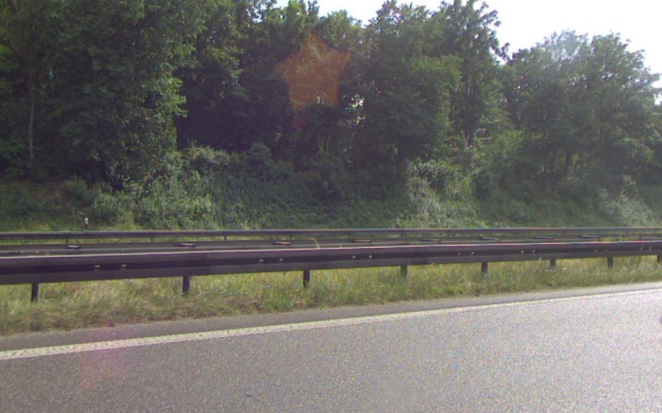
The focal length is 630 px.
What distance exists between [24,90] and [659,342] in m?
34.6

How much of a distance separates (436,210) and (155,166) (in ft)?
65.6

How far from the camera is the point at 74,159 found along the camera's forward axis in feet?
113

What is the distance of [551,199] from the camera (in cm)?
5691

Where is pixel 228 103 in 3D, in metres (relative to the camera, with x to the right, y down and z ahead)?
(-7.85, -7.56, 47.70)

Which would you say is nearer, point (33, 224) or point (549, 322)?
point (549, 322)

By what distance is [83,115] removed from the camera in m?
31.4

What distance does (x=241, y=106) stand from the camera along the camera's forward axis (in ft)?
179

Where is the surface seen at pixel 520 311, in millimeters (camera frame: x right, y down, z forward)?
(2397, 1300, 8627)

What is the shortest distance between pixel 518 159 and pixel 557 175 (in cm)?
580

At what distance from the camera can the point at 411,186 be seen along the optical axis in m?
49.2

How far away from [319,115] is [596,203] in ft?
96.5

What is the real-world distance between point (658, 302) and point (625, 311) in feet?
4.51

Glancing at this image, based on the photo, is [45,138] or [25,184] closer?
[25,184]

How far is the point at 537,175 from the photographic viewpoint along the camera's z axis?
205ft

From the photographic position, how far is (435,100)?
47.1 meters

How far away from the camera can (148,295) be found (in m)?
7.64

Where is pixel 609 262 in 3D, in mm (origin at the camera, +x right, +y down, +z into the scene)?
(5444, 1073, 13562)

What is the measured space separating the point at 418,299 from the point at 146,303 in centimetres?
424

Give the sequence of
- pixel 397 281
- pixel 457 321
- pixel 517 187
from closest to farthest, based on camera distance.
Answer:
pixel 457 321 → pixel 397 281 → pixel 517 187

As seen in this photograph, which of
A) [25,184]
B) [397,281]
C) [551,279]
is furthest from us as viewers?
[25,184]

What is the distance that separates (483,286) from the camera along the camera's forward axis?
35.6 feet

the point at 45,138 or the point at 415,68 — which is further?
the point at 415,68
